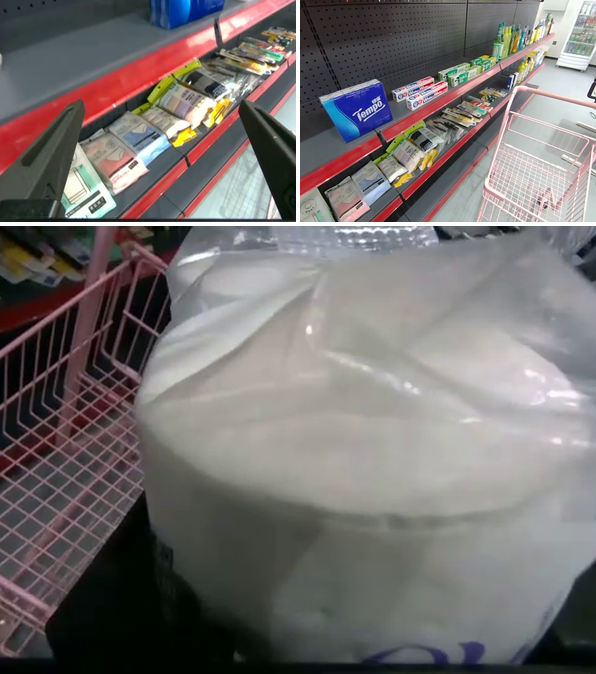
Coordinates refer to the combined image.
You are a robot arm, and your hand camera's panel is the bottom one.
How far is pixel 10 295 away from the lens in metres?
0.800

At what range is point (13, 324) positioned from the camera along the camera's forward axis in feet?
2.638

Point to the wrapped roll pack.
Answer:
[368,439]

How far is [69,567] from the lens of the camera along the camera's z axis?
1.030 metres

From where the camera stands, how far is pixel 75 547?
41.64 inches
